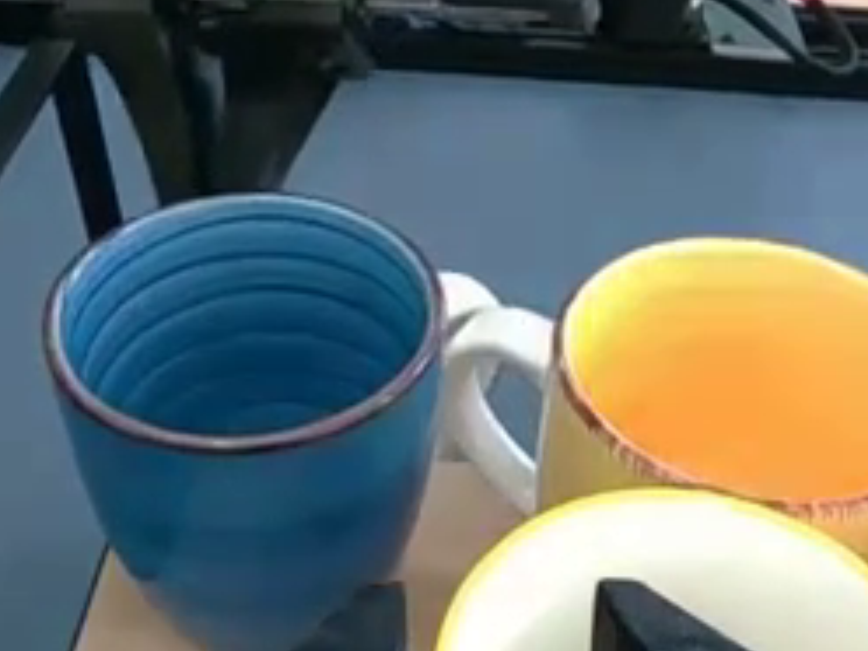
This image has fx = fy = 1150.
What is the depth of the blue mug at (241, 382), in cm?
27.3
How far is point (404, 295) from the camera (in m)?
0.262
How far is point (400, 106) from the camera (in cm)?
57.2
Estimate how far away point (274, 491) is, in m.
0.228
